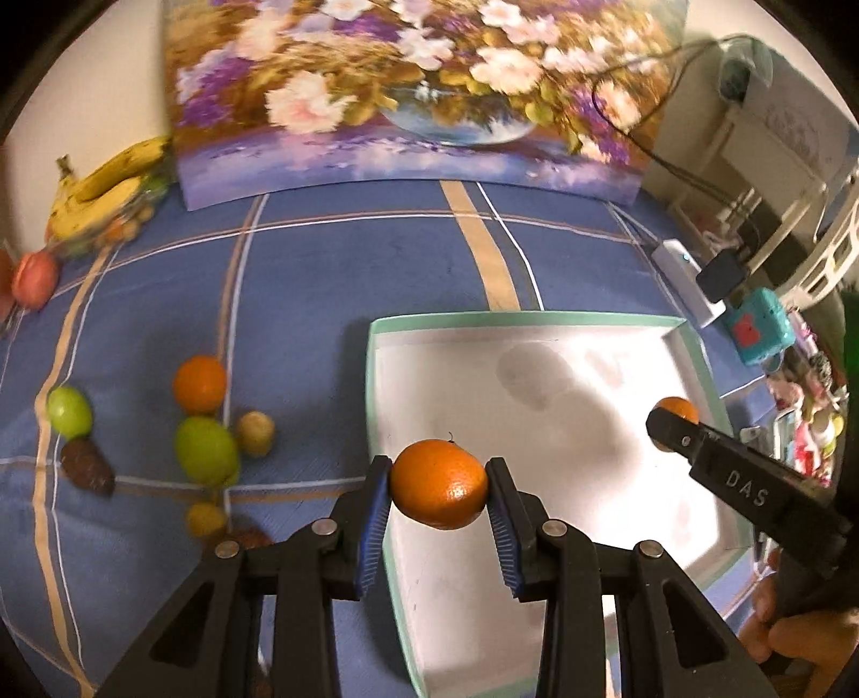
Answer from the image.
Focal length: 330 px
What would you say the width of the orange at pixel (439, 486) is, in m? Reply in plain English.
Edge to edge, the orange at pixel (439, 486) spans 0.033 m.
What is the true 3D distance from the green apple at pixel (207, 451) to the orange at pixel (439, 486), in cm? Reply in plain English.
Taking depth into account, the green apple at pixel (207, 451) and the orange at pixel (439, 486) are 13.2 cm apart.
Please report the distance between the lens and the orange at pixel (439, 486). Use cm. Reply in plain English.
Relative to the camera, the orange at pixel (439, 486) sits at a depth of 10.0 cm.
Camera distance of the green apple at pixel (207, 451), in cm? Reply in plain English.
The green apple at pixel (207, 451) appears at a camera distance of 14.4 cm.
